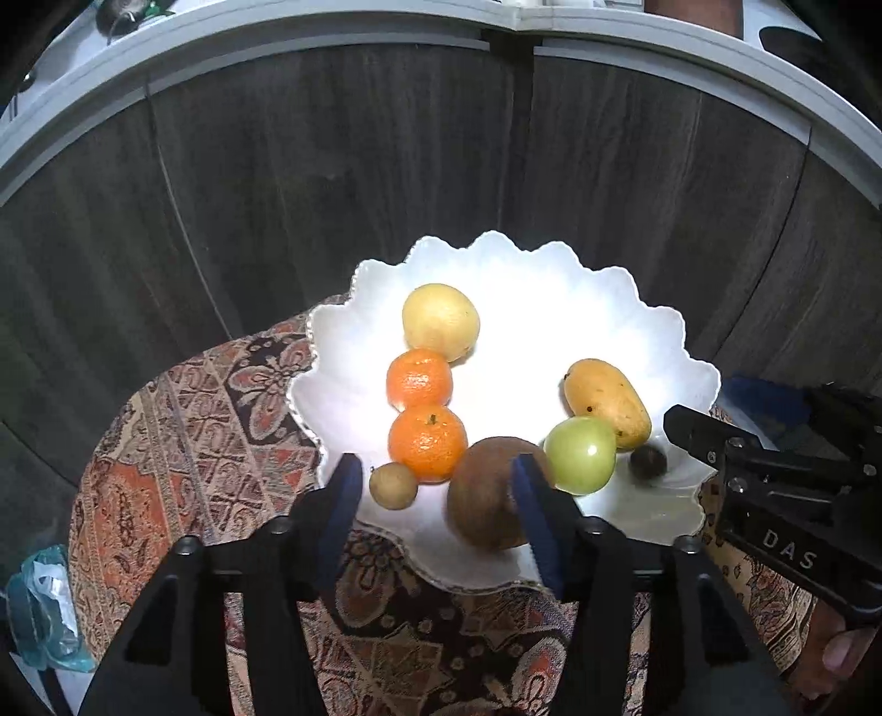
To reach the patterned cloth @ (x=206, y=453), the small speckled yellow fruit @ (x=439, y=319) would have to move horizontally in the image, toward the left.
As the camera sees it, getting the small speckled yellow fruit @ (x=439, y=319) to the white bowl @ (x=546, y=312) takes a move of 9.5 centimeters right, 1.7 centimeters up and 5.1 centimeters forward.
Looking at the image, the patterned cloth @ (x=206, y=453) is positioned relative to the white bowl @ (x=546, y=312) in this vertical direction: down.
